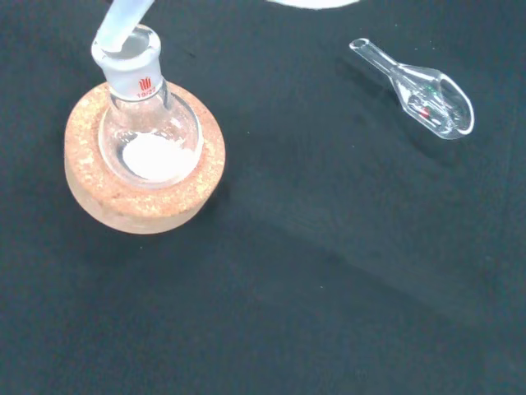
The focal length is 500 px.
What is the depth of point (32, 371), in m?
0.22
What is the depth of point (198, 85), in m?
0.30
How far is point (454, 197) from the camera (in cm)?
35.3
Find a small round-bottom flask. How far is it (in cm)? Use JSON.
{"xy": [150, 136], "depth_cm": 23.3}
